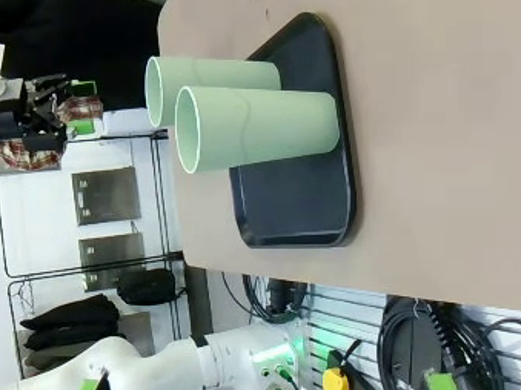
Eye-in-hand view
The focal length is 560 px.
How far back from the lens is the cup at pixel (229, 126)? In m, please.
It's 0.513 m away.
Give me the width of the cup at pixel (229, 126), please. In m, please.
Looks like 0.072 m.
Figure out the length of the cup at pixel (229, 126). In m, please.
0.171 m or so.
